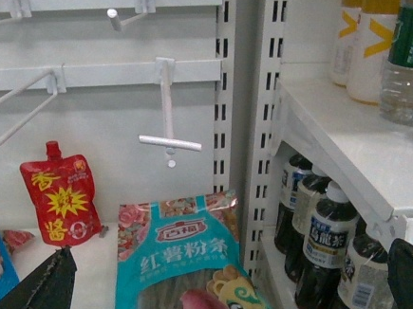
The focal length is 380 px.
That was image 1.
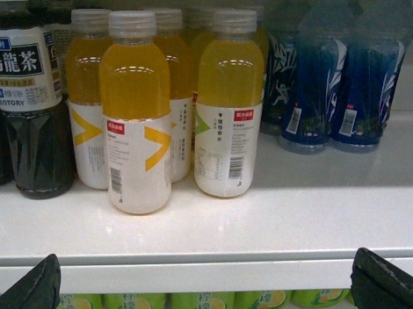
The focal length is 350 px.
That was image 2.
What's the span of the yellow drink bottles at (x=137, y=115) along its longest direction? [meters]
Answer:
It's about 0.183 metres long.
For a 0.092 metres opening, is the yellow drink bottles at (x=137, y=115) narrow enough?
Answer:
Yes
